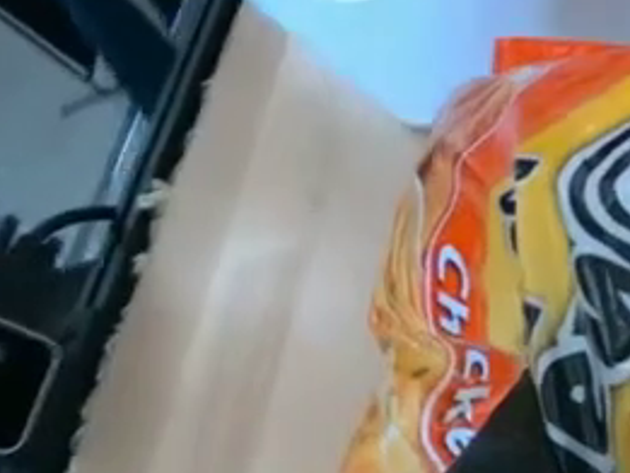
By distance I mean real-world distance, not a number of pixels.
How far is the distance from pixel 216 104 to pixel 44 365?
0.418 feet

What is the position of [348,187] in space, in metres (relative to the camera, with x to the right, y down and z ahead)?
(0.012, -0.016, 0.268)

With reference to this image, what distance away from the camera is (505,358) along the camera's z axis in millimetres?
101

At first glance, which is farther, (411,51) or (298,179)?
(298,179)

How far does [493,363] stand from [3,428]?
229 millimetres

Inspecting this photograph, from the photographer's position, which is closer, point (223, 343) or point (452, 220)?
point (452, 220)

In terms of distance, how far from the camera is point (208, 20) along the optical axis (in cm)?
39.3

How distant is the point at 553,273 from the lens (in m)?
0.084

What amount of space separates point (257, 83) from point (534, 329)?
27.3 centimetres

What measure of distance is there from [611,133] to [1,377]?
0.841 feet

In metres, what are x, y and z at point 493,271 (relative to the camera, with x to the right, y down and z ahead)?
(0.024, 0.005, 0.102)

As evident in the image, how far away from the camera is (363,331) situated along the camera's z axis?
23.1 centimetres

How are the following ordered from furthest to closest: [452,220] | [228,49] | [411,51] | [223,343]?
[228,49] > [223,343] > [411,51] > [452,220]

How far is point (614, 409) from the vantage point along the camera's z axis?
0.073m

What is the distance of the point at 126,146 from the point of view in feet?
1.248

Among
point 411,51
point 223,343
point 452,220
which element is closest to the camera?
point 452,220

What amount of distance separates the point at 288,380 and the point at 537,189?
0.535ft

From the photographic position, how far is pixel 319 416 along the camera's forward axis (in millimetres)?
226

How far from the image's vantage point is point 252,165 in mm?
315

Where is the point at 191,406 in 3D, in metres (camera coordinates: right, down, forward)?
(-0.038, 0.055, 0.266)

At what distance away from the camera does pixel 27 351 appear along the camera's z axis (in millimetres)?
300

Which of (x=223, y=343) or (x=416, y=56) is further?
(x=223, y=343)
